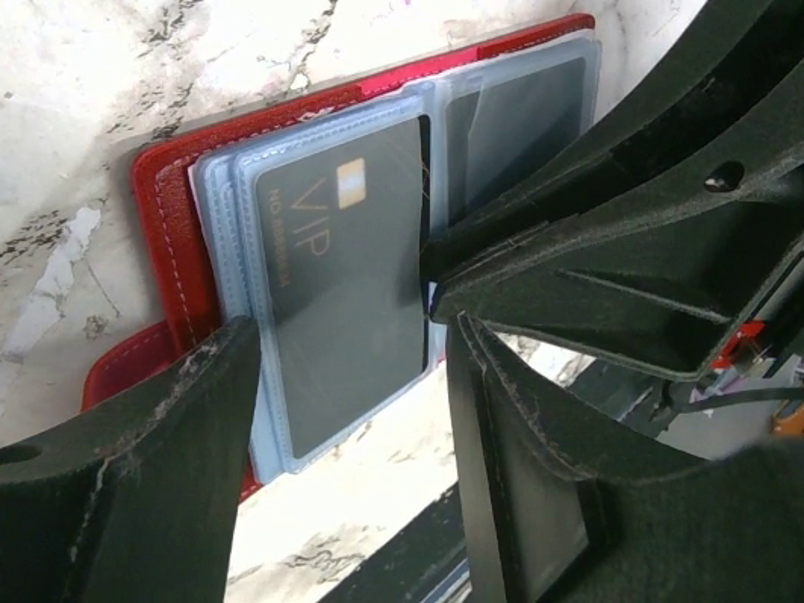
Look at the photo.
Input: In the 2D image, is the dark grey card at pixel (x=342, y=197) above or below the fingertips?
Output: The dark grey card at pixel (x=342, y=197) appears above the fingertips in the 2D image.
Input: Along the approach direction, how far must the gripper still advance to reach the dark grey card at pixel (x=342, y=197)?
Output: The dark grey card at pixel (x=342, y=197) is 0.029 meters ahead.
